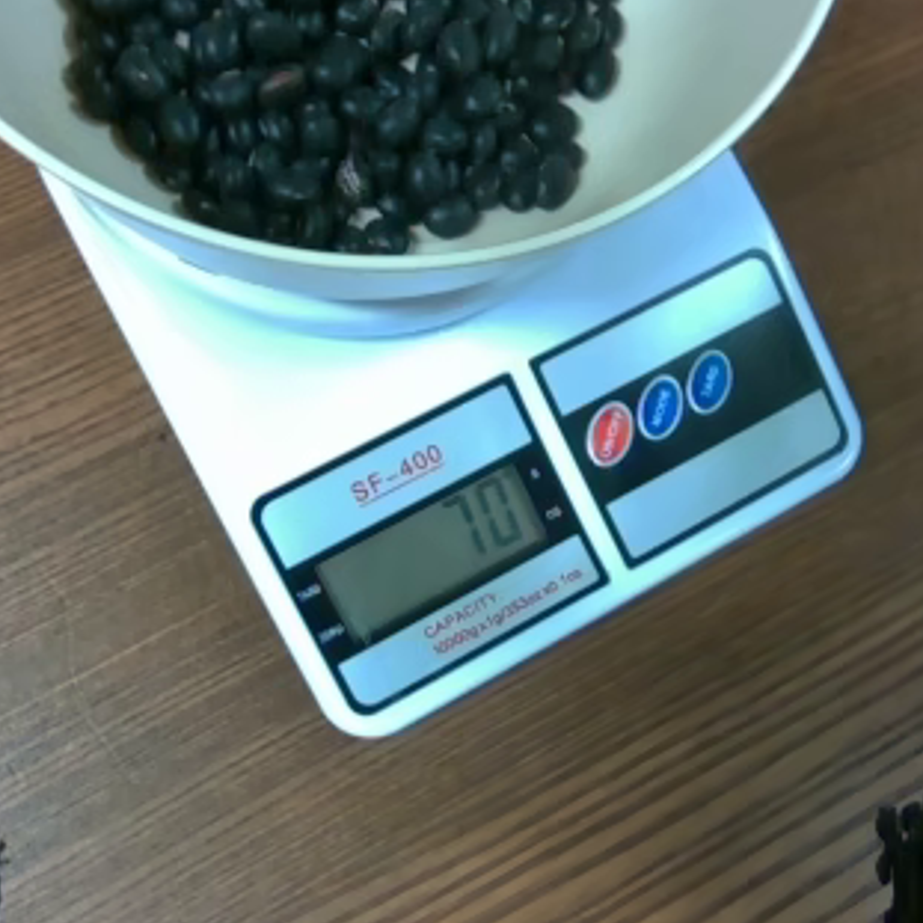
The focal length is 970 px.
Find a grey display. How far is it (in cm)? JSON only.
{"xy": [473, 529], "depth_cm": 22.5}
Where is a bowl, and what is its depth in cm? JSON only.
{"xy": [722, 31], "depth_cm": 18.1}
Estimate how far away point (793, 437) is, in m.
0.241
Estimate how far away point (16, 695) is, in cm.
22.5
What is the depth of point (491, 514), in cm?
22.6
